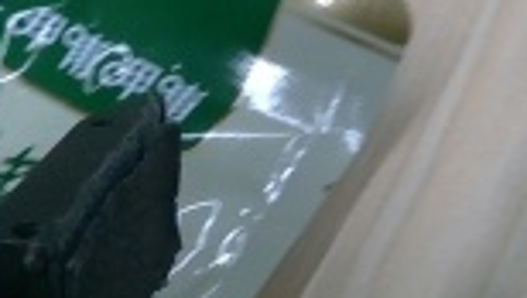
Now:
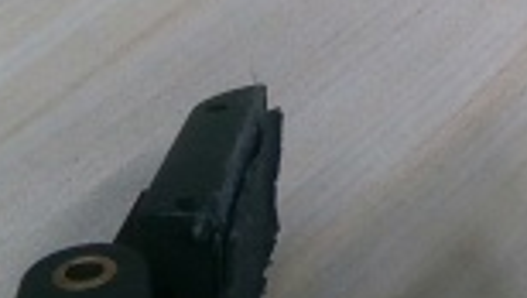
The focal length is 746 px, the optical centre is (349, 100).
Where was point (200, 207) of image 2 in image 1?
on the gripper
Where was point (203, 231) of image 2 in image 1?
on the gripper
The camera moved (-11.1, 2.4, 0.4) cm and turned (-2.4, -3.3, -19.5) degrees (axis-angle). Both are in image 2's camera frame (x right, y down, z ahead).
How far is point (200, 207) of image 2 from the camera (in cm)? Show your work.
Same point in image 1: it moves with the camera, so can't triangulate
Depth ≈ 7.1 cm
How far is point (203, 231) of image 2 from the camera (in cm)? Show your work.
Same point in image 1: it moves with the camera, so can't triangulate
Depth ≈ 6.9 cm
